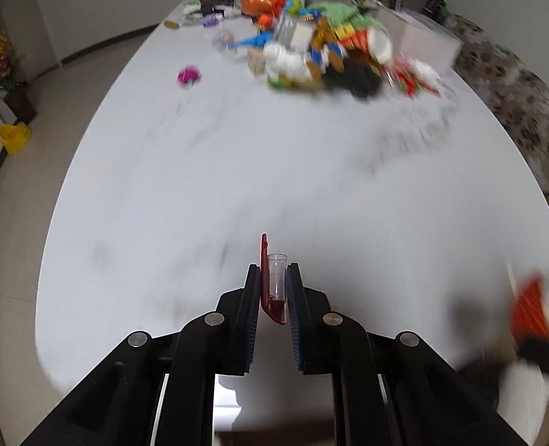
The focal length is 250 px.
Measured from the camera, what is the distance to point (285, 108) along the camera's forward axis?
0.955 feet

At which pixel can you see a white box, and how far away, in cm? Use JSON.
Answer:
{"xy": [422, 37], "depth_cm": 32.5}

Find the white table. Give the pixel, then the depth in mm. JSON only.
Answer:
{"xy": [232, 177], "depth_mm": 238}

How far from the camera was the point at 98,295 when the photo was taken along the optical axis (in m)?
0.18

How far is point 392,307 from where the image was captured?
18.7 centimetres

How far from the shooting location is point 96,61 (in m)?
1.86

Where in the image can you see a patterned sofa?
(535, 120)

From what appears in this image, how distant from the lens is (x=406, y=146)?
27.2 cm

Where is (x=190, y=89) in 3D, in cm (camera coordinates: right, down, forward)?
(-12.3, -19.4, 31.0)

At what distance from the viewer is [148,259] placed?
0.646 feet

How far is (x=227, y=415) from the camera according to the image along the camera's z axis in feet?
0.48

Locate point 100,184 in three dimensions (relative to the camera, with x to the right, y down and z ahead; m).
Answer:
(-0.198, -0.042, 0.230)

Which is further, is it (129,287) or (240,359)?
(129,287)

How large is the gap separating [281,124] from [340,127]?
0.07 meters

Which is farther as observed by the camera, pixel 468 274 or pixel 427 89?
pixel 427 89

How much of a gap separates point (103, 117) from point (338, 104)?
0.34m

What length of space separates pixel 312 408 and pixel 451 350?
13.8 cm

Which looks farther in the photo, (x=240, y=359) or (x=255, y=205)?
(x=255, y=205)

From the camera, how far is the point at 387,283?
0.20 meters

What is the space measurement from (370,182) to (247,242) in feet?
0.46

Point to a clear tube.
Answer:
(275,286)

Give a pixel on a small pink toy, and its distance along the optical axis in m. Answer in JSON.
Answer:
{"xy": [188, 76], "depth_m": 0.306}
